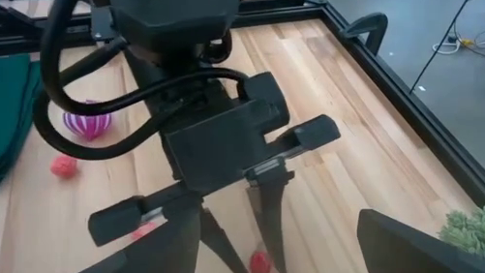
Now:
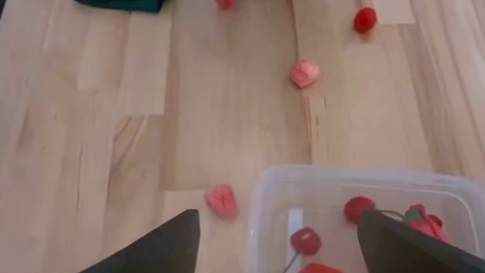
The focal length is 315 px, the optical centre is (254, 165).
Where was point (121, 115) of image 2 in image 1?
out of view
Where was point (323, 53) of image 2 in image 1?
hidden
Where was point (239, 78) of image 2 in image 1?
[79, 250]
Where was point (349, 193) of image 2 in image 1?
out of view
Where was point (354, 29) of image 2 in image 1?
hidden
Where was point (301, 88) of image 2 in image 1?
hidden
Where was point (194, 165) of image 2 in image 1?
out of view
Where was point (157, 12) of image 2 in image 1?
out of view
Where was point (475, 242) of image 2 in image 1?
out of view
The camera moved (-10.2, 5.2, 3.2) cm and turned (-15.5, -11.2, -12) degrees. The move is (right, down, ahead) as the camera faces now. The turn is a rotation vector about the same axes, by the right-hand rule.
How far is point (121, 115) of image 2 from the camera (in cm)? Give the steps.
Same point in image 1: out of view, so can't triangulate
Depth by eye ≈ 30.6 cm
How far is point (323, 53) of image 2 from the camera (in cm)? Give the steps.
Same point in image 1: hidden, so can't triangulate
Depth by eye ≈ 33.2 cm
